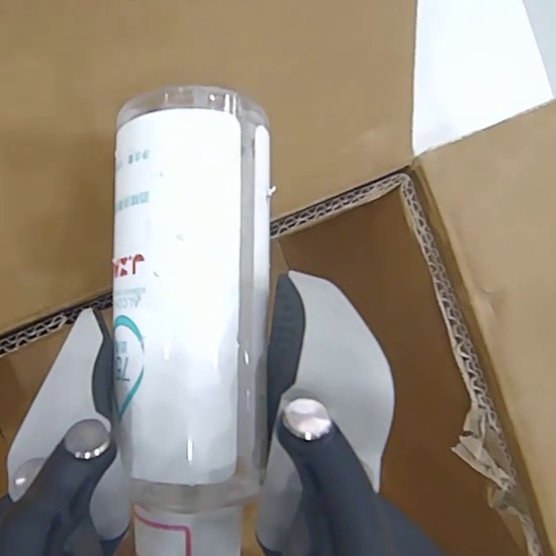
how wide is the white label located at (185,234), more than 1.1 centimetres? yes
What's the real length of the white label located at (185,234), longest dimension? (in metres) I'd put the white label located at (185,234) at 0.078 metres.
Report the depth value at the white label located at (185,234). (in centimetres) That's 10.2 centimetres.
